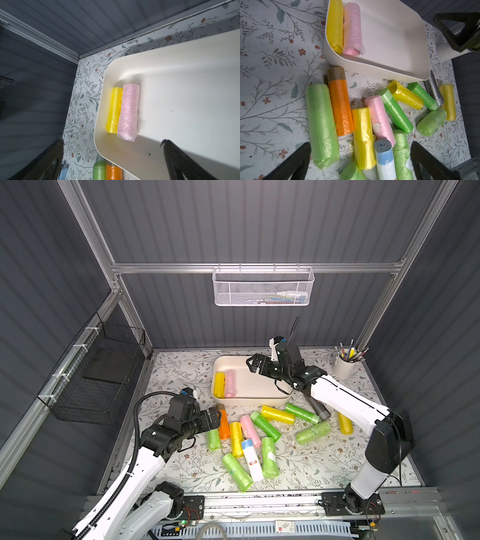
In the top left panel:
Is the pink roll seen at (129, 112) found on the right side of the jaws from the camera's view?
yes
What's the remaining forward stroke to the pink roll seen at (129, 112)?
I'd say 0.148m.
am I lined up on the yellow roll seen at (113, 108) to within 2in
no
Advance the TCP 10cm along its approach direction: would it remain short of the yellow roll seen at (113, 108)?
yes
